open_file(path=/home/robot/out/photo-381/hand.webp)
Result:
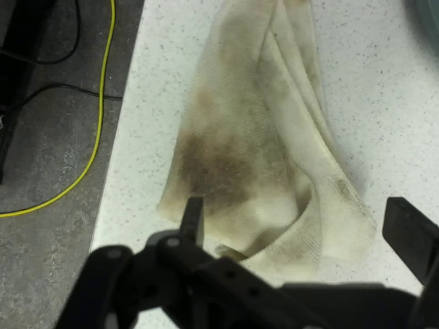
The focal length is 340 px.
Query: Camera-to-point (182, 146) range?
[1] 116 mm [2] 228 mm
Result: 2
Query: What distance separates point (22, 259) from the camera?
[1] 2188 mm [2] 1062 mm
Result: 2
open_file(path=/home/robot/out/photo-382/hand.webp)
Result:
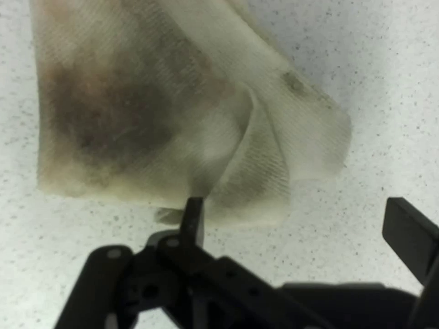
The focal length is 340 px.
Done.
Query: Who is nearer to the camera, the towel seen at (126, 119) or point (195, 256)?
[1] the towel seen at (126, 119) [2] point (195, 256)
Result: 2
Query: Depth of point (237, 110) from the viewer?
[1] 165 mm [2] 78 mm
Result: 1
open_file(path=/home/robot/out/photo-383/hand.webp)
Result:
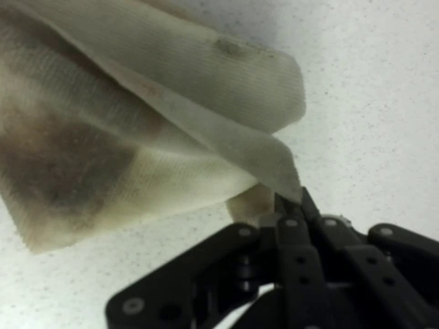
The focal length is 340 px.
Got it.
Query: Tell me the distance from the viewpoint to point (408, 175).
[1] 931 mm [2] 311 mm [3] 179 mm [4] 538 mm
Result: 2
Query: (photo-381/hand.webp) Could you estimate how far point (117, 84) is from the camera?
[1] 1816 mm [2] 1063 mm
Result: 2
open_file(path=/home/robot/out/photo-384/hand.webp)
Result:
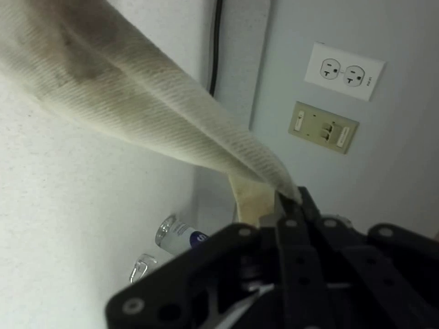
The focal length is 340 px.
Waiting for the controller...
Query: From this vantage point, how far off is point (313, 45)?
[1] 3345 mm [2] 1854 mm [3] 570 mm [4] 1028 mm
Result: 3
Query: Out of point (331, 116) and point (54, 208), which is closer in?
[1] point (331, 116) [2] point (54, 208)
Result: 2
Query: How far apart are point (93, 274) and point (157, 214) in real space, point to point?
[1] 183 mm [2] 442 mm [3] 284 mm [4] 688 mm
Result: 1
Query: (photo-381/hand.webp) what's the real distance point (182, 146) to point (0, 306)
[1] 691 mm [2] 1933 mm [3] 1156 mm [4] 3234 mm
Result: 3
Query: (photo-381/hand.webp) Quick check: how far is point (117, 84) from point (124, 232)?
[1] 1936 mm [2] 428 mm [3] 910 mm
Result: 3
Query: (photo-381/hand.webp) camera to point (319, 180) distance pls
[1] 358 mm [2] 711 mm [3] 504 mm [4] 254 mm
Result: 4
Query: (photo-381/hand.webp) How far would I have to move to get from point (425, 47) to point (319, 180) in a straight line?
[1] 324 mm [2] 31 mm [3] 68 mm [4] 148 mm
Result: 4
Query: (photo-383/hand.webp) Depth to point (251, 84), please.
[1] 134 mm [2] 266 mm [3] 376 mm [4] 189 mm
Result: 4
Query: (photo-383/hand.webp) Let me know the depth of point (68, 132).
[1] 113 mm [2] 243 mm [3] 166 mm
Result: 3
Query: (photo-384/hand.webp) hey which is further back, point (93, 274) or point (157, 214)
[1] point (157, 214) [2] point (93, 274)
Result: 1
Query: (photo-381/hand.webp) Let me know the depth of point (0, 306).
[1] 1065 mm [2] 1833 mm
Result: 1
